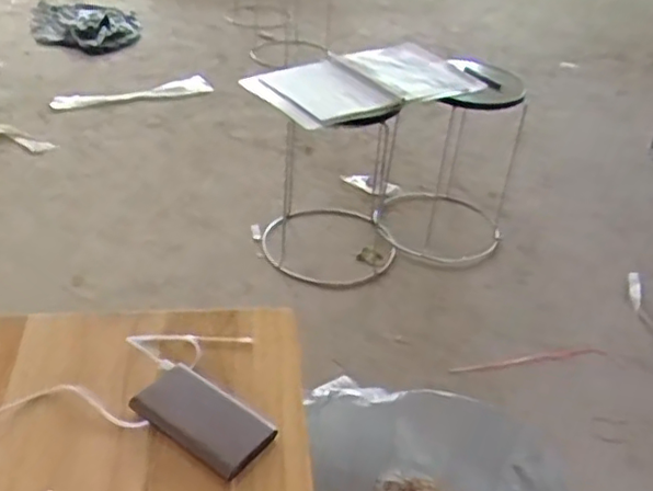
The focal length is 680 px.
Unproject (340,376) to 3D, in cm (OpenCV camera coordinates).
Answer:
(3.0, 28.3, 147.2)

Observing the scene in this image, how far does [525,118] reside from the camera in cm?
247.6

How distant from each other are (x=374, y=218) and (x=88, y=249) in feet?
2.628

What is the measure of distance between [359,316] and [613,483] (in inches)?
25.64

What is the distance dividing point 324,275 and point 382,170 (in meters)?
0.603

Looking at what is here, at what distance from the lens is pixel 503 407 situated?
1384 millimetres

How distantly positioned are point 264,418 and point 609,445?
99.5 centimetres

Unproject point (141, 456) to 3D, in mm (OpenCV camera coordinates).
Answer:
(-169, 193, 624)

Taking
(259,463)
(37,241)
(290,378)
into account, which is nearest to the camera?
(259,463)

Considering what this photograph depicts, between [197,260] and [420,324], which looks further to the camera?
[197,260]

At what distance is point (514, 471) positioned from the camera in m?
1.047

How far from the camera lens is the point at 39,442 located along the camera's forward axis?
63.5cm

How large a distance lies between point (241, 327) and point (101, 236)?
1.192 m

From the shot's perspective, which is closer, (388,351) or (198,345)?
(198,345)

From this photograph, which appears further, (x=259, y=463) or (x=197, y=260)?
(x=197, y=260)

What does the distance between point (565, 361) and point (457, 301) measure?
0.289 meters

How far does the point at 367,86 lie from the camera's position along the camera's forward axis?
1.669 meters

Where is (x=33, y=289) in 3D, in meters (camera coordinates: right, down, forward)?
(-0.761, 0.115, 1.769)

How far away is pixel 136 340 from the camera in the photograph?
2.394 feet

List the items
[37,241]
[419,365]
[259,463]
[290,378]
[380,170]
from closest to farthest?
[259,463] < [290,378] < [419,365] < [37,241] < [380,170]

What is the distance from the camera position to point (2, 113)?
256.5 centimetres

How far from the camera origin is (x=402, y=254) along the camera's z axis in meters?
1.875

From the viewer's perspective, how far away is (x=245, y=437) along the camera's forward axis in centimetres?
63.2
